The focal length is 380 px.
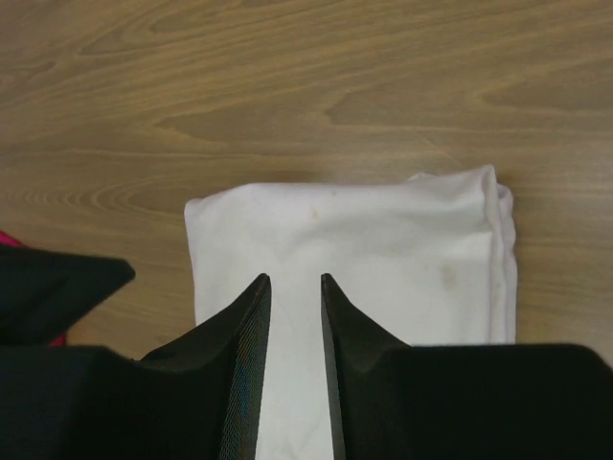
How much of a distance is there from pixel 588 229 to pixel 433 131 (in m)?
0.106

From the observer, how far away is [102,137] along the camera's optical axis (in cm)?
41.6

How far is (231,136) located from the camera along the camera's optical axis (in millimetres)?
327

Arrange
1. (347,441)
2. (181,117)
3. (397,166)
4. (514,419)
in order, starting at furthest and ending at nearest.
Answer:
1. (181,117)
2. (397,166)
3. (347,441)
4. (514,419)

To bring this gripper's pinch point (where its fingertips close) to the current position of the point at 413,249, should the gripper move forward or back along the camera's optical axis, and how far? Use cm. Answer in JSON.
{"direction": "forward", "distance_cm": 8.2}

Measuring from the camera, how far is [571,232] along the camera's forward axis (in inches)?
8.37

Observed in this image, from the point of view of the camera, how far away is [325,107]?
281mm

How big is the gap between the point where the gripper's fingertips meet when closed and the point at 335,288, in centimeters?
2.8

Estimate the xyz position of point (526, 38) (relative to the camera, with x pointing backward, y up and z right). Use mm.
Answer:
(-216, 112, 126)

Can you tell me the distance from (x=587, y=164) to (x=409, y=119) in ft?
0.346

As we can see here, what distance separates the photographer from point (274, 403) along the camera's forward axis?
11.36 inches

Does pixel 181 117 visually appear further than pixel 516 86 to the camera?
Yes

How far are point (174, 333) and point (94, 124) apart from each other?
252 millimetres

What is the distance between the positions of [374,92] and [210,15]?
17.4cm

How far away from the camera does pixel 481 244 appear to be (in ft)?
0.696

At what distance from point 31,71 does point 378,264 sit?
0.521 metres

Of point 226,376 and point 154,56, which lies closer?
point 226,376

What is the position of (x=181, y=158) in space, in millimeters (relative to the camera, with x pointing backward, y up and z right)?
(-359, 70, -122)

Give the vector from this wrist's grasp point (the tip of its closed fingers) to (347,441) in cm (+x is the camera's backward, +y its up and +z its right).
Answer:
(8.1, -1.8, 1.3)

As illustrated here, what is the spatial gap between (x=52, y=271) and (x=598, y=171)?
0.308 metres

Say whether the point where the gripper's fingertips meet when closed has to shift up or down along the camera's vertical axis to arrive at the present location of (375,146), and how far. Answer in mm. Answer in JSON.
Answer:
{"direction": "up", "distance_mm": 80}

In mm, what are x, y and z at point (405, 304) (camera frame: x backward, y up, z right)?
(-236, -45, 61)

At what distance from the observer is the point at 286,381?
0.282 metres

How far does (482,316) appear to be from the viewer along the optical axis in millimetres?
214

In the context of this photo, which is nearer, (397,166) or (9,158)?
(397,166)

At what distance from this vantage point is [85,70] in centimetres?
42.2

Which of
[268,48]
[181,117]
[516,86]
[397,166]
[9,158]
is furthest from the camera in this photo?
[9,158]
